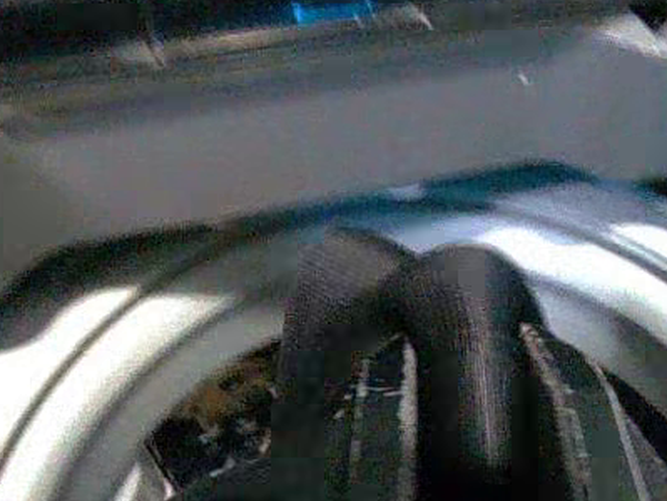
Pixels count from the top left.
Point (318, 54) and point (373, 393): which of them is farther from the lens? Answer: Point (318, 54)
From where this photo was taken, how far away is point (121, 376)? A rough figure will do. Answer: 0.32 m
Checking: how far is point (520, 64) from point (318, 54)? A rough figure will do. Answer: 0.07 m
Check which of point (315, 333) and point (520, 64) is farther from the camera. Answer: Point (520, 64)
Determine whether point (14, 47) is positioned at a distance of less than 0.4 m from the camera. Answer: Yes
